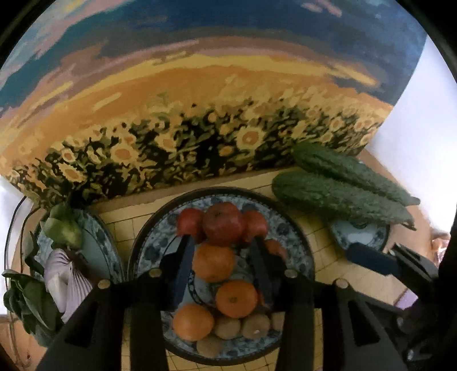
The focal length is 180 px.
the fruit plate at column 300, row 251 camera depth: 15.3 centimeters
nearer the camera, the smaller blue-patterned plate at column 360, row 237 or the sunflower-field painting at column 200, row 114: the sunflower-field painting
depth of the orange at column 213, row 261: 12.7 centimeters
